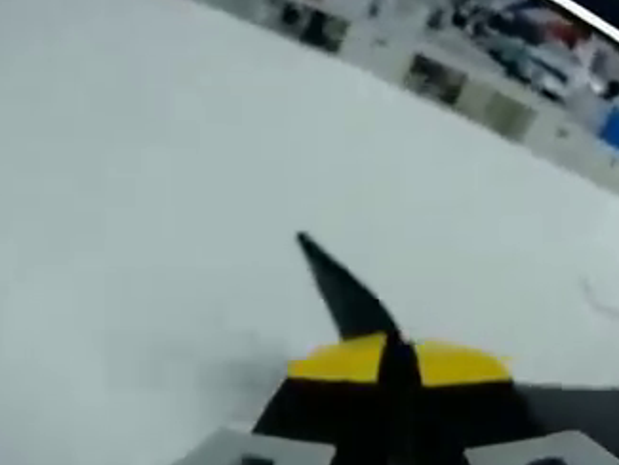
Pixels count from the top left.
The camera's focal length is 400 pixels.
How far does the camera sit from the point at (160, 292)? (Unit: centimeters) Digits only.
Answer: 23.4
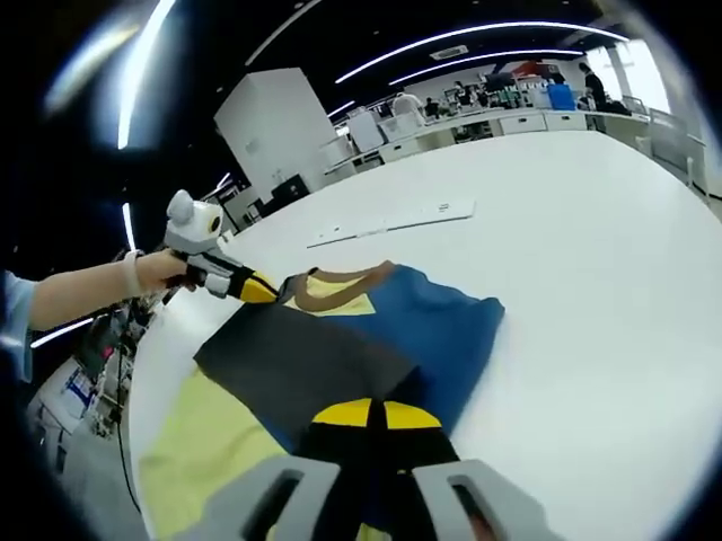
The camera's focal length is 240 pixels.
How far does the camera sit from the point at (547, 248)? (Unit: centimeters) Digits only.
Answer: 16.7
